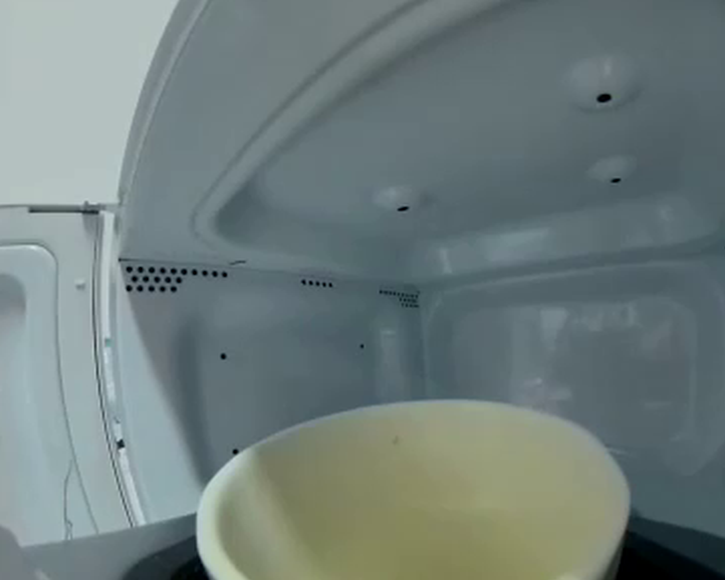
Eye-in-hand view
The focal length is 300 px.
Query: Is the spot at x=161, y=205 more in the foreground than the spot at x=187, y=290?
1) Yes
2) No
Result: 1
Query: What's the distance to the spot at x=364, y=356 from the camera position?
1) 12.4 centimeters
2) 26.6 centimeters
Result: 2
Query: What's the depth of the spot at x=223, y=314 in this frame?
1) 18.2 centimeters
2) 39.9 centimeters
Result: 1
Query: Please report the distance between the lens and the spot at x=302, y=334.
1) 48.6 centimeters
2) 22.5 centimeters
3) 10.4 centimeters
4) 105.0 centimeters
Result: 2
Query: In this picture, how far from the camera is the spot at x=211, y=416?
1) 30.6 centimeters
2) 16.4 centimeters
Result: 2
